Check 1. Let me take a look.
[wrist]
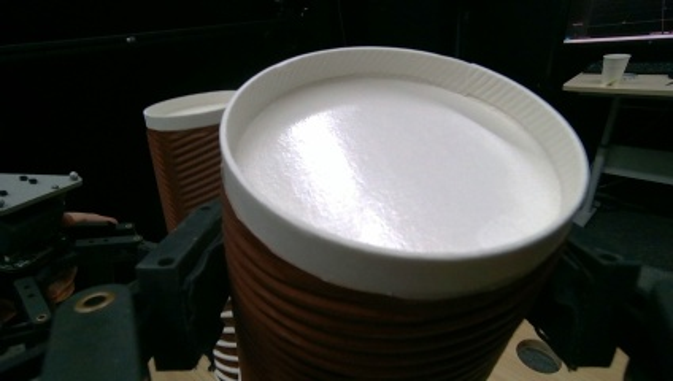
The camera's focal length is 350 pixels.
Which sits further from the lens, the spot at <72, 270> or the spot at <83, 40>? spot at <83, 40>
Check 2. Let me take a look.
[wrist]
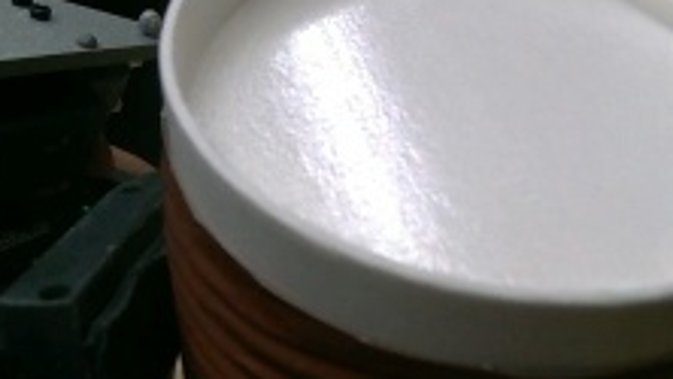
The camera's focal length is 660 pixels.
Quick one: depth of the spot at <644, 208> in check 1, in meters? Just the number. 1.79
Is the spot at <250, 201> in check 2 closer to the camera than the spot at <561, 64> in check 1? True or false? True
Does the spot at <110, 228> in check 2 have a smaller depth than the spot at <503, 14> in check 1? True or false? True
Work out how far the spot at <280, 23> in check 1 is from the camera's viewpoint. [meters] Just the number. 1.41
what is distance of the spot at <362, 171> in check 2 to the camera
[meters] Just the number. 0.06
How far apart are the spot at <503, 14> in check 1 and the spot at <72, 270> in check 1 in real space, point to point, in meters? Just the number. 2.00
